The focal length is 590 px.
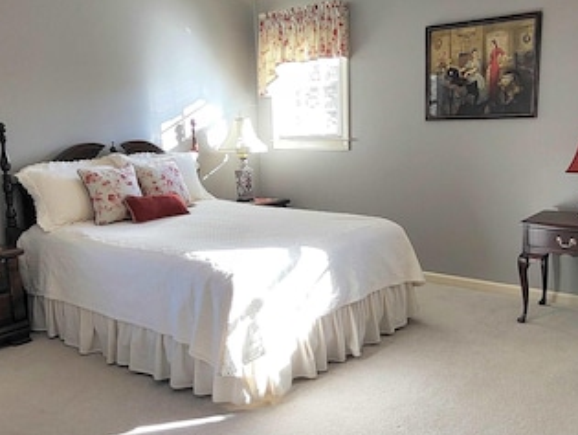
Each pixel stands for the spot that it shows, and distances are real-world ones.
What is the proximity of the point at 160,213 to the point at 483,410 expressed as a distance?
2330mm

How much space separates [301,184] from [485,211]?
5.71ft

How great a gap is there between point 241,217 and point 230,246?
844 millimetres

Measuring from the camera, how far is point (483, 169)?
4.30 meters

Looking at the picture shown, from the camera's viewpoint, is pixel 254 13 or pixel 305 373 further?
pixel 254 13

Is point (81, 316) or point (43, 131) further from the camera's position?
point (43, 131)

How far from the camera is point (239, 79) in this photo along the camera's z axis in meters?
5.42

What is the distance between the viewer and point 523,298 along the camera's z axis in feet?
12.2

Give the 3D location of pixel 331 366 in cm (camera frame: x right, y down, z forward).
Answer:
(24, 82, 323)

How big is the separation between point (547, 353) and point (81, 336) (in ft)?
8.76

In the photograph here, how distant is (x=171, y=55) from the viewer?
486cm

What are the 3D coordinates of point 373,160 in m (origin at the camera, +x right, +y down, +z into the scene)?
(0.71, -0.47, 4.89)

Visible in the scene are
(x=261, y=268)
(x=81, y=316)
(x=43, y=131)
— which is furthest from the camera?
(x=43, y=131)

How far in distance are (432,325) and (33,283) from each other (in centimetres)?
256

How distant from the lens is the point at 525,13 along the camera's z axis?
3953 mm

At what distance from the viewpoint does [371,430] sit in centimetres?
253

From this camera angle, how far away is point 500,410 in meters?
2.64

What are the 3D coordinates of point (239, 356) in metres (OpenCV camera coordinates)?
(-0.22, 0.64, 2.67)

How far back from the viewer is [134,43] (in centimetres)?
460

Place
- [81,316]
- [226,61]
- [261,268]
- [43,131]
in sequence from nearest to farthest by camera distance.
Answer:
[261,268], [81,316], [43,131], [226,61]

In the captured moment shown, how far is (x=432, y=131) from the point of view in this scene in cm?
452

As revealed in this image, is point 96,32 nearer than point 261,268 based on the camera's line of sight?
No

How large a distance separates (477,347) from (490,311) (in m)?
0.68
